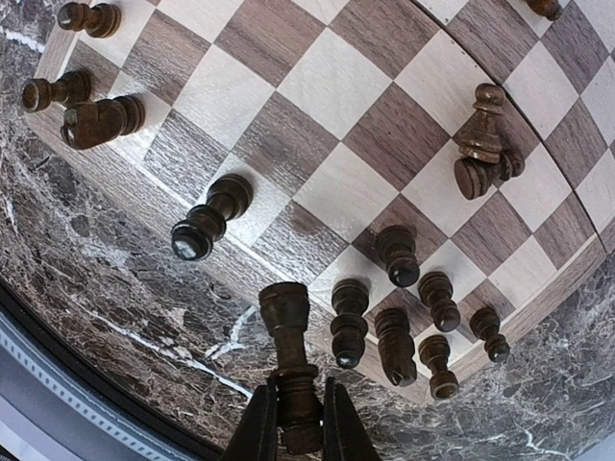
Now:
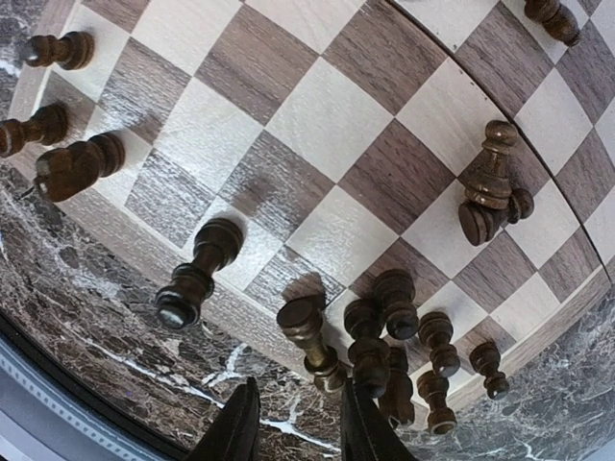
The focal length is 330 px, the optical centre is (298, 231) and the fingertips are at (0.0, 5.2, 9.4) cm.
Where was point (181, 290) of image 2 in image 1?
[195, 222]
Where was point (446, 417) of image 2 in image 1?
[447, 378]
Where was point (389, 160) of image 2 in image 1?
[389, 120]
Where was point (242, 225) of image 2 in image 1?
[253, 180]
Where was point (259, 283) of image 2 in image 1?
[266, 239]
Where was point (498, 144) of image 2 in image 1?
[487, 103]
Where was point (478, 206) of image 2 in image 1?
[471, 160]
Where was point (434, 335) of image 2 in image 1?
[434, 292]
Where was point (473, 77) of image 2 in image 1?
[463, 47]
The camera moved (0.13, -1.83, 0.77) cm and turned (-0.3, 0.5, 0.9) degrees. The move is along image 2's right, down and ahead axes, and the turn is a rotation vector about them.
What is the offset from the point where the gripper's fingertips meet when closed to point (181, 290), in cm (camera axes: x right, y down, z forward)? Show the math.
Same point in image 1: (195, 222)
Lens distortion: small
Without the rotation = (195, 222) rotated by (0.3, -0.5, -0.9) degrees = (192, 222)
Parallax in y = 222 - 290 = -68 px
Pixels from centre = 222 - 231 = -9 px
Depth = (focal length · move down - pixels from centre · move ahead) / parallax = (330 · (-1.83) - (-9) · 0.77) / (-68) = (-603.9 - (-6.93)) / (-68) = -596.97 / (-68) = 8.8 cm
Right of the camera ≈ -3.3 cm
Down from the camera ≈ 1.7 cm
From the fingertips = (right, down, depth) - fingertips = (-3.3, 1.7, 8.8) - (0.0, 5.2, 9.4) = (-3.3, -3.5, -0.6) cm
Between the fingers? no
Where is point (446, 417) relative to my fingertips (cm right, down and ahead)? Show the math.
Same point in image 1: (447, 378)
Lens distortion: too large to triangulate
Depth by eye ≈ 12.1 cm
Right of the camera ≈ 6.6 cm
Down from the camera ≈ 8.3 cm
From the fingertips = (right, down, depth) - fingertips = (6.6, 8.3, 12.1) - (0.0, 5.2, 9.4) = (6.6, 3.1, 2.7) cm
Between the fingers? no
